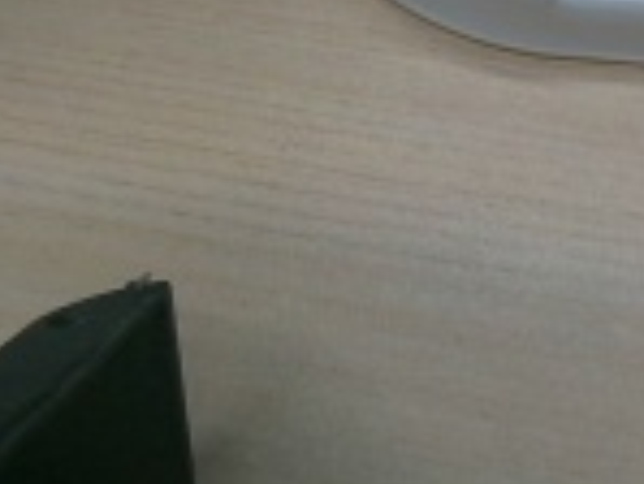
How far off is the spot at pixel 244,468 from whoever took this picture? Roughly is fine. -> Roughly 102 millimeters from the viewpoint.
What is the distance between the camera and the spot at pixel 274,41? Roughly is fine. -> Roughly 131 millimeters from the viewpoint.
the spot at pixel 490,391 vs the spot at pixel 417,36, which is further away -> Probably the spot at pixel 417,36.
Compute the depth of the spot at pixel 555,166 in camera coordinates. Roughly is fine. -> Somewhere near 113 millimeters.
depth from camera for the spot at pixel 162,58
Roughly is fine. -> The depth is 132 millimeters.
Quick one: depth of the spot at pixel 421,231? Roughly is fine. -> That's 112 millimeters.
Distance of the spot at pixel 490,391 relative to the spot at pixel 274,41? Roughly is fine. -> Estimated: 58 millimeters.
Could you work out the distance between the spot at pixel 555,166 and the spot at pixel 417,36? Roughly is fine. -> Roughly 28 millimeters in a straight line.
